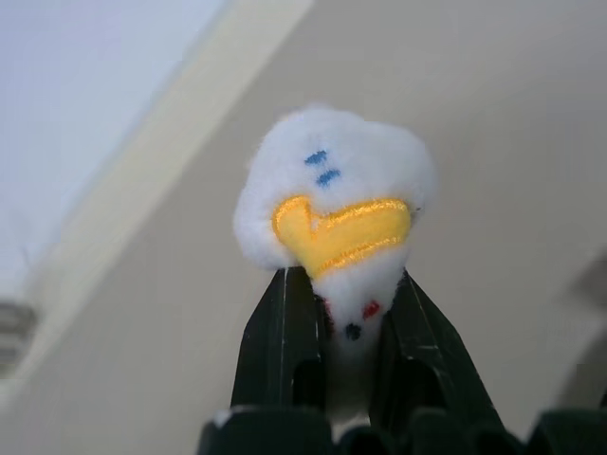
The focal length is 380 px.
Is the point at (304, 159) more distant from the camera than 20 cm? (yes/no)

No.

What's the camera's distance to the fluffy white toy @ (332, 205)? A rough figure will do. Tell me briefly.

Approximately 7 cm.

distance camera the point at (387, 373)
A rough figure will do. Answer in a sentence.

I'd say 7 cm.

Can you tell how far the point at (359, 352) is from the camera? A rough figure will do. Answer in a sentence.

That's 7 cm.

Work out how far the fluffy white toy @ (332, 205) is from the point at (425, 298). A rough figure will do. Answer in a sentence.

The distance is about 3 cm.

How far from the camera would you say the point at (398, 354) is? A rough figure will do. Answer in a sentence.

I'd estimate 6 cm.

